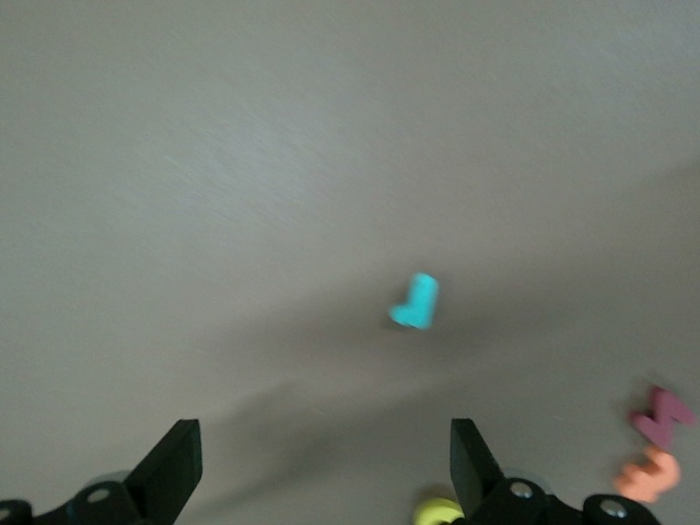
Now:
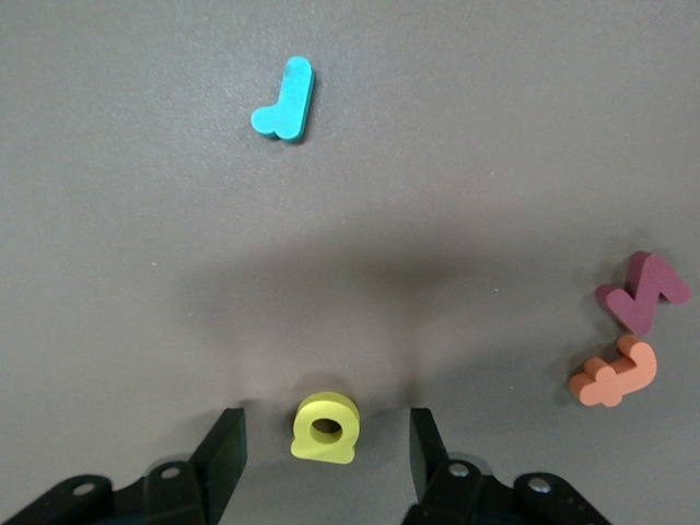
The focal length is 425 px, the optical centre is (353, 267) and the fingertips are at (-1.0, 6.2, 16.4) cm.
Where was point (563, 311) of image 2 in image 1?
[604, 429]
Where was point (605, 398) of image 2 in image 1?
[643, 495]
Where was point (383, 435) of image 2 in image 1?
out of view
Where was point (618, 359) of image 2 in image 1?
[647, 464]
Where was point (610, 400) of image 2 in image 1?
[647, 497]
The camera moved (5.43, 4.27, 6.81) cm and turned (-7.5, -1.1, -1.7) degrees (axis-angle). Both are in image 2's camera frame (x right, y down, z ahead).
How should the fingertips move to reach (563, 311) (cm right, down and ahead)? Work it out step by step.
Same point in image 1: (604, 429)
Lens distortion: small
With the camera's turn undone = (604, 429) rotated by (7.5, 1.1, 1.7) degrees = (601, 377)
Shift in y = 377 - 311 = 66 px
Pixels from centre = 377 - 267 = 110 px
Depth = (focal length * move down - pixels from centre * move ahead) / shift = (425 * 4.27 - 110 * 6.81) / 66 = (1814.75 - 749.1) / 66 = 1065.65 / 66 = 16.1 cm
Right of the camera = (x - centre x) * depth / focal length = (563 - 353) * 16.1 / 425 = 8.0 cm
Down from the camera = (y - centre y) * depth / focal length = (311 - 267) * 16.1 / 425 = 1.7 cm
Offset = (right, down, depth) - fingertips = (8.0, 1.7, 16.1) - (-1.0, 6.2, 16.4) = (9.0, -4.5, -0.3) cm
Would the fingertips close on that exact spot? no
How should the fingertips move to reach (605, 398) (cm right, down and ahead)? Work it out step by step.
Same point in image 1: (643, 495)
Lens distortion: small
With the camera's turn undone = (643, 495) rotated by (7.5, 1.1, 1.7) degrees = (631, 438)
Shift in y = 438 - 398 = 40 px
Pixels from centre = 438 - 267 = 171 px
Depth = (focal length * move down - pixels from centre * move ahead) / shift = (425 * 4.27 - 171 * 6.81) / 40 = (1814.75 - 1164.51) / 40 = 650.24 / 40 = 16.3 cm
Right of the camera = (x - centre x) * depth / focal length = (605 - 353) * 16.3 / 425 = 9.7 cm
Down from the camera = (y - centre y) * depth / focal length = (398 - 267) * 16.3 / 425 = 5.0 cm
Offset = (right, down, depth) - fingertips = (9.7, 5.0, 16.3) - (-1.0, 6.2, 16.4) = (10.7, -1.2, -0.1) cm
Would the fingertips close on that exact spot? no
